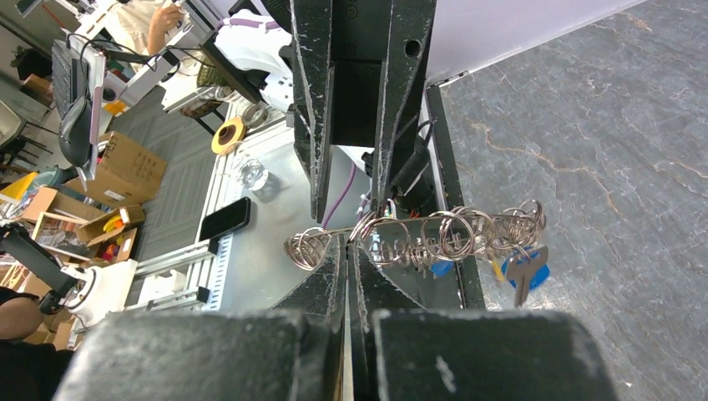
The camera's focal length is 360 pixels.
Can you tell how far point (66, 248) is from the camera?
100.4 inches.
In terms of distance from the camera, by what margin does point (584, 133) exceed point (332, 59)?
13.2 inches.
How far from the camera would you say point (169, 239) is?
93.4 inches.
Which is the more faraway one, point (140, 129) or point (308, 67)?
Point (140, 129).
